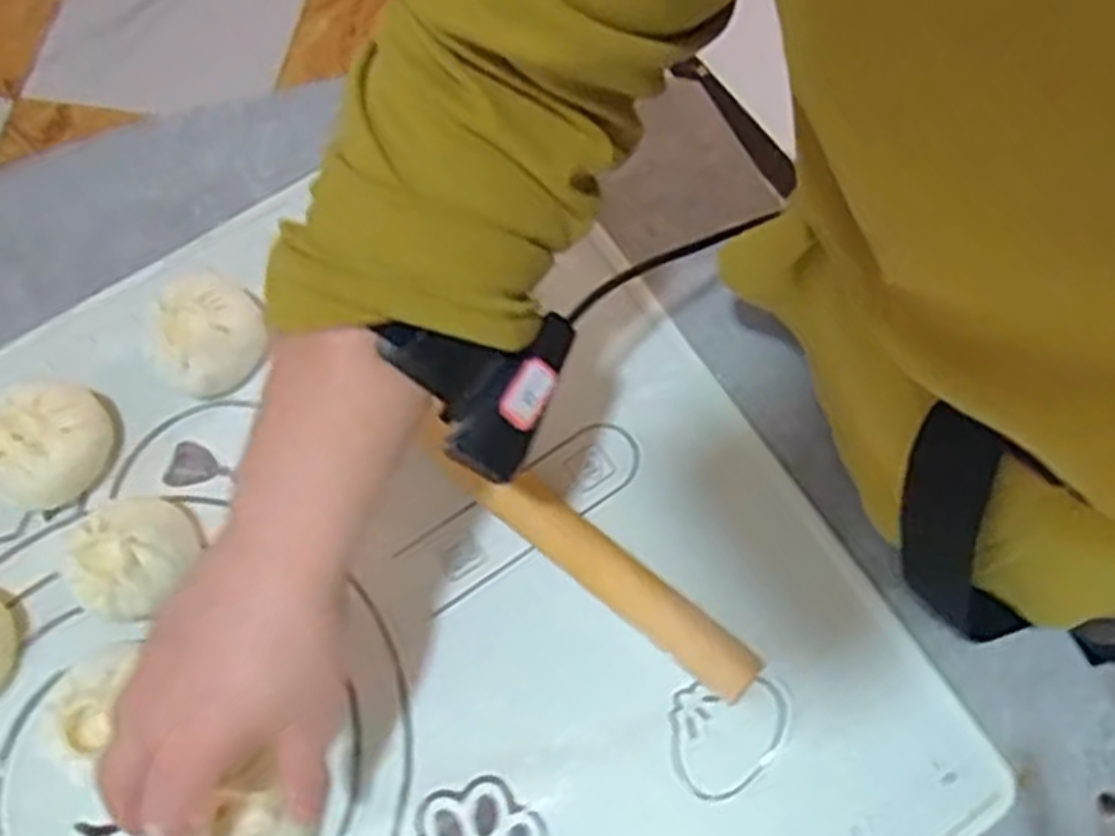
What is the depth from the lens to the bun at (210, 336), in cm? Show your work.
Opposite edges: (210, 273), (210, 398)
Actual size parallel to the image plane ~ 6.8 cm
Size in pixels = 398 - 273 = 125 px
Focal length ~ 990 px
Distance from the camera = focal length * actual size / size in pixels = 990 * 6.8 / 125 = 53.9 cm
